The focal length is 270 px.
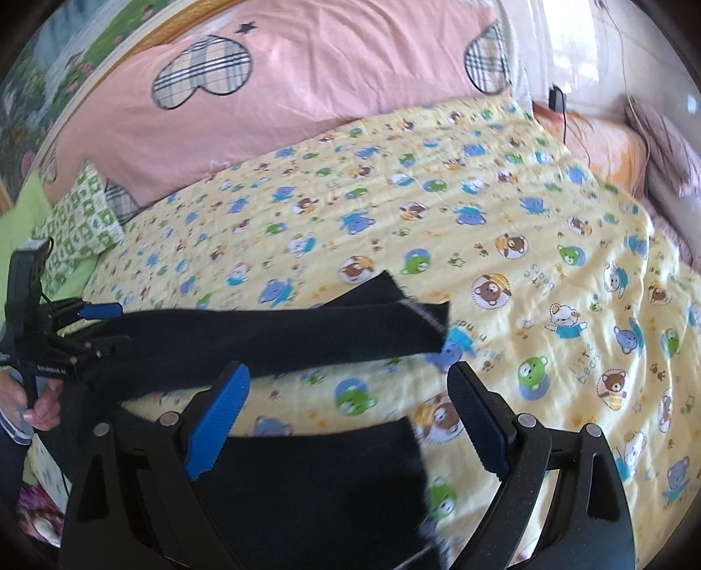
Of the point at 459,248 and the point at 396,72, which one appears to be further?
the point at 396,72

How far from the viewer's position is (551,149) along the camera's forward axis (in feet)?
0.90

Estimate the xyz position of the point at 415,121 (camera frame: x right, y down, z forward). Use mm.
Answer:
(112, -284, 381)

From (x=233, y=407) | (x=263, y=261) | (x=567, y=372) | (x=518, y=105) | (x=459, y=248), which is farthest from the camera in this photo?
(x=518, y=105)

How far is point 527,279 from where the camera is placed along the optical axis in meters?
0.18

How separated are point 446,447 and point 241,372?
0.12 m

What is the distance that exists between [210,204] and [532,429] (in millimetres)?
490

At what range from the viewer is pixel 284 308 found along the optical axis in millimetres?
231

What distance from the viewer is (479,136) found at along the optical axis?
0.33m

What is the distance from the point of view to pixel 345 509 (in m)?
0.10

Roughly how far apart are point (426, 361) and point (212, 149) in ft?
1.72

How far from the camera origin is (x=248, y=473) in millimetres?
127

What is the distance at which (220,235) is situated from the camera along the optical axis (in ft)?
1.11

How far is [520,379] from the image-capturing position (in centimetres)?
13.5

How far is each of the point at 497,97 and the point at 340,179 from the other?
37.2cm

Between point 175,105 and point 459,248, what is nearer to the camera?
point 459,248

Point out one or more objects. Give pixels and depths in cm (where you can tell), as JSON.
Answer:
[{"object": "orange pillow", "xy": [609, 148]}, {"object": "quilt", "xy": [547, 245], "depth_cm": 18.9}, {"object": "green patterned pillow", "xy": [83, 219]}, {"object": "pink cover", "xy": [306, 88], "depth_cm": 38.3}]

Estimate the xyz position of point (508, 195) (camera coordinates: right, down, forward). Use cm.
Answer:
(17.4, -10.2, 24.2)
